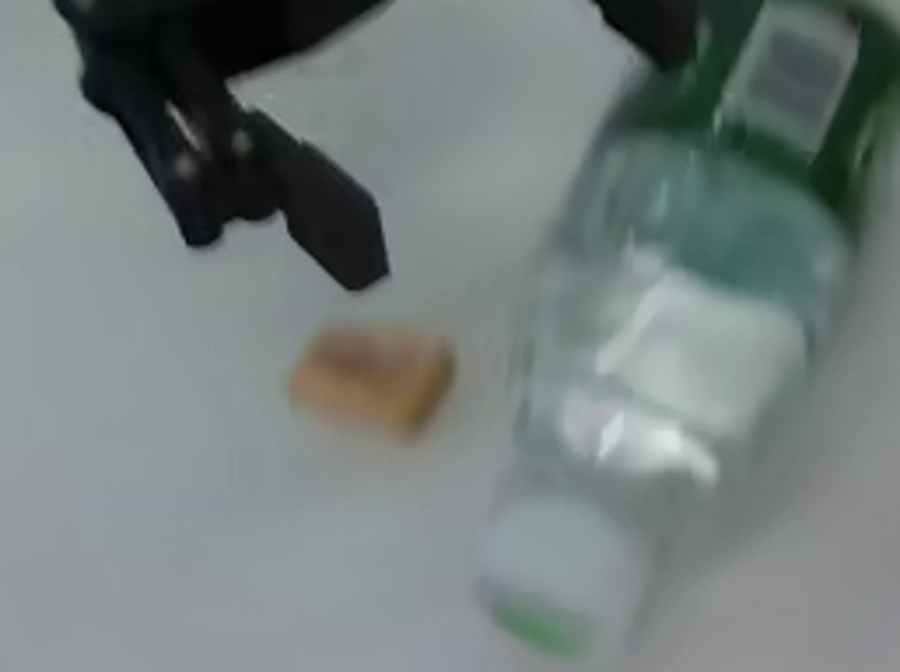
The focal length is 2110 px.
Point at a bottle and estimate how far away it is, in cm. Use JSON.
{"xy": [691, 278], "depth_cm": 41.0}
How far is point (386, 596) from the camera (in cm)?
44.1
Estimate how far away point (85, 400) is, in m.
0.512
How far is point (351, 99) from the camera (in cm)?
56.0
